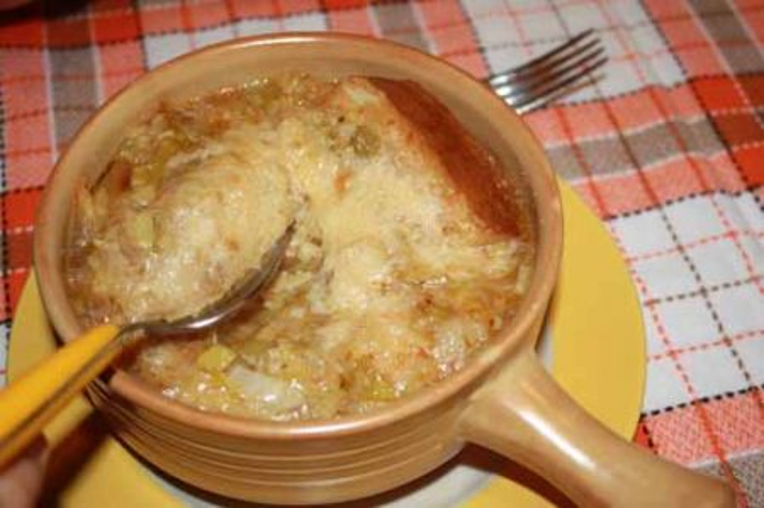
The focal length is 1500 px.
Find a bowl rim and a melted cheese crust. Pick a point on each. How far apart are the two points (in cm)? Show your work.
Bowl rim: at (404, 405), depth ≈ 32.6 cm
Melted cheese crust: at (340, 264), depth ≈ 36.1 cm
Offset in the image plane ≈ 3.4 cm
Depth offset = 36.1 − 32.6 = 3.5 cm
Distance = √(offset in the image plane² + depth offset²) = √(3.4² + 3.5²) = 4.9 cm
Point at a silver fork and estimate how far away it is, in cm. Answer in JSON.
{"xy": [550, 73], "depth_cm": 49.9}
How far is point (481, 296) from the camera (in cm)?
36.0
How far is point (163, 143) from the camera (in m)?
0.385
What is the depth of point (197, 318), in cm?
35.0
